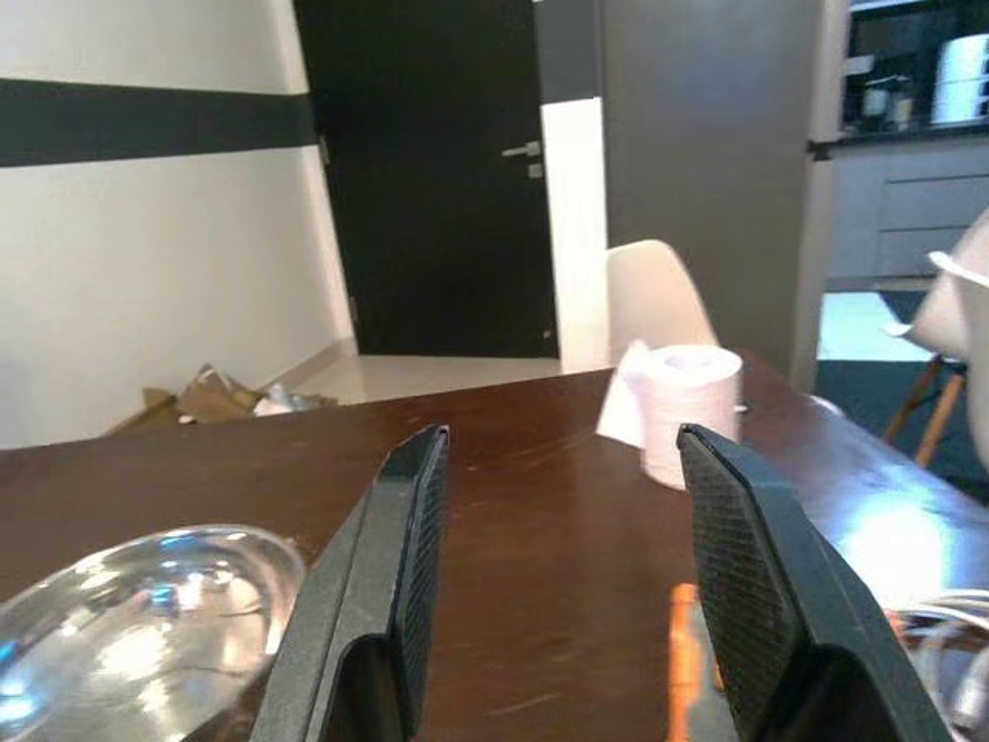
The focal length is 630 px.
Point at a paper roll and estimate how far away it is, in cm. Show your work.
Position in the image: (688, 382)
Endpoints: (643, 417), (736, 417)
Apparent size = 736 - 643 = 93 px
True size ≈ 7.0 cm
Distance from the camera = focal length · true size / apparent size = 630 · 7.0 / 93 = 47.4 cm
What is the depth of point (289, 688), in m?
0.064
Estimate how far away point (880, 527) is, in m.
0.429
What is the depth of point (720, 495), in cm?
9.1
